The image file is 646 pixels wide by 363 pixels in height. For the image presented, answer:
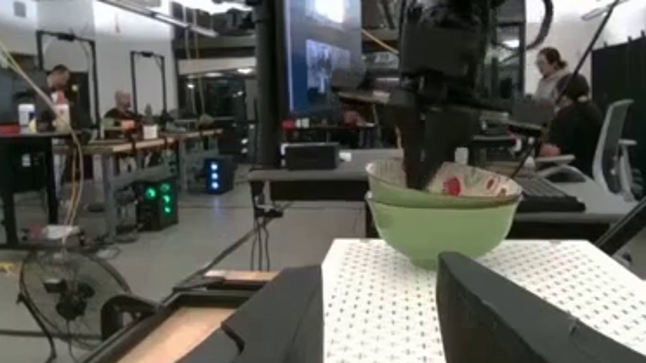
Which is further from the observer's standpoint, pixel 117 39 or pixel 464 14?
pixel 117 39

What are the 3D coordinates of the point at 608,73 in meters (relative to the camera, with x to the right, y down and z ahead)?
(2.558, -0.965, 5.003)

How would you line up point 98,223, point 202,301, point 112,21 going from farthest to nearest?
point 112,21 > point 98,223 > point 202,301

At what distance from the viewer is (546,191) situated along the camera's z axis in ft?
3.820

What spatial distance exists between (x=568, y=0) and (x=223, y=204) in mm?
4047

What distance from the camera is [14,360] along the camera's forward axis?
2.634 metres

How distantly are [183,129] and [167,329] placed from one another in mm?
5597

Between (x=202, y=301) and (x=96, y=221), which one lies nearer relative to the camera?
(x=202, y=301)

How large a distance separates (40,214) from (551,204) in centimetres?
470.8

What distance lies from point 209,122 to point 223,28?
1.042 meters

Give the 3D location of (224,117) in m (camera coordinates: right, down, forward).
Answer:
(-1.113, -0.729, 6.367)

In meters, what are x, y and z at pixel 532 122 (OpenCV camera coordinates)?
(0.158, -0.045, 0.425)

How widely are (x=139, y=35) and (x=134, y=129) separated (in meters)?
1.196

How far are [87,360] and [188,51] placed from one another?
236.54 inches

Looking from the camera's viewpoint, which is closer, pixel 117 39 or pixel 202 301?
pixel 202 301

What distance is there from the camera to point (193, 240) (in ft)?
15.656

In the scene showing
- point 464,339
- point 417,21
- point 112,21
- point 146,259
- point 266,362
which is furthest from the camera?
point 112,21

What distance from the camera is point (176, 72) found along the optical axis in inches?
244.15

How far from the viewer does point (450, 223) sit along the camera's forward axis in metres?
0.387

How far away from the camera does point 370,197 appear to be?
42.0 centimetres

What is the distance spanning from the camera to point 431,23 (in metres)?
0.397

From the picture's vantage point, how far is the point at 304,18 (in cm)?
122.9

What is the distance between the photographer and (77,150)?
4591 millimetres
